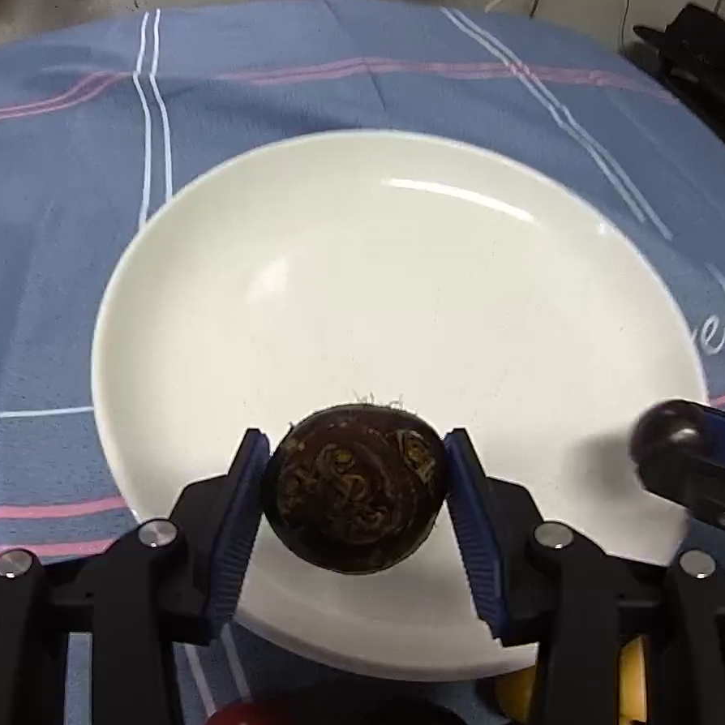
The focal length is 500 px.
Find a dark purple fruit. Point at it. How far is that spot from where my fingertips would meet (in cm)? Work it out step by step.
Where the fingertips would meet: pixel (351, 442), depth ≈ 13.1 cm
Dark purple fruit: pixel (355, 480), depth ≈ 10.4 cm
Ahead = object depth - fingertip depth = 10.4 - 13.1 = -2.7 cm
Right of the fingertips ≈ 0.1 cm
Down from the fingertips ≈ 0.2 cm
Straight-line distance = sqrt(ahead^2 + right^2 + down^2) = sqrt((-2.7)^2 + 0.1^2 + 0.2^2) = 2.7 cm
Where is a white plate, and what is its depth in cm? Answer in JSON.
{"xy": [432, 276], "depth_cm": 23.6}
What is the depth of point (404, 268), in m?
0.237
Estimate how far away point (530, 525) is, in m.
0.080
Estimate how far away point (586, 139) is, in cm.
33.0
